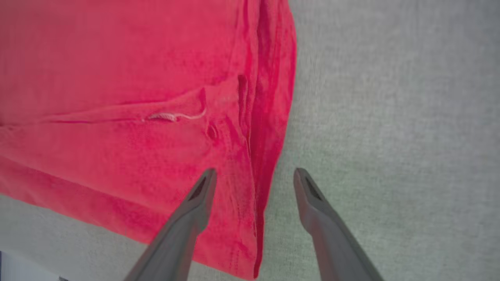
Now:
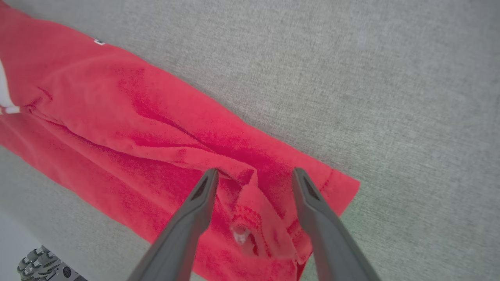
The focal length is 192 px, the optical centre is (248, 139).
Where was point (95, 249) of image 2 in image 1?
[87, 258]
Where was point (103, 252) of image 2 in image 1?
[94, 258]
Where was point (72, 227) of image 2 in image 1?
[62, 243]
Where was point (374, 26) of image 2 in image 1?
out of view
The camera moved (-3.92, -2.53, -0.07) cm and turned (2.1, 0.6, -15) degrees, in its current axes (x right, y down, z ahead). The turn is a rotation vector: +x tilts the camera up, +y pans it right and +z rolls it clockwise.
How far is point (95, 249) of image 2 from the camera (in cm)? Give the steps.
Match in image 1: (87, 258)
Lens distortion: too large to triangulate
Estimated depth ≈ 17.0 cm
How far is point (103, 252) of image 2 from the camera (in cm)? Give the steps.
Match in image 1: (94, 258)
Lens distortion: too large to triangulate
Estimated depth ≈ 16.8 cm
